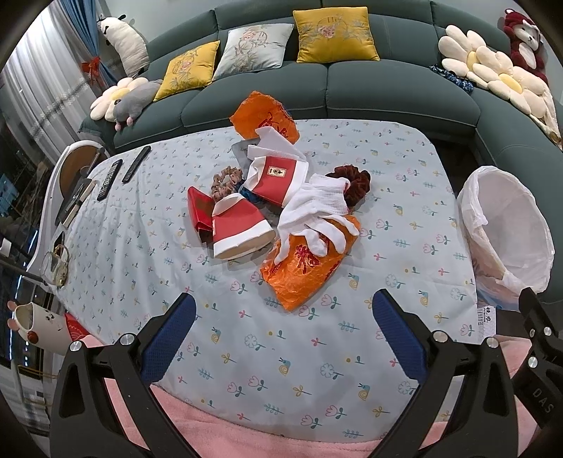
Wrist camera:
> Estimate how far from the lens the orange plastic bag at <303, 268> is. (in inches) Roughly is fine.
approx. 10 inches
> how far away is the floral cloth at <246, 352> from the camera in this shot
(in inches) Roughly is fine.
approx. 9 inches
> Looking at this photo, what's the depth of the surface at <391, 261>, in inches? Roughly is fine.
approx. 10 inches
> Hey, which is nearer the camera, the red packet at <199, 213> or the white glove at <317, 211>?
the white glove
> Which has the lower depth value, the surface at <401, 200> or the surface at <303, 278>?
the surface at <303, 278>
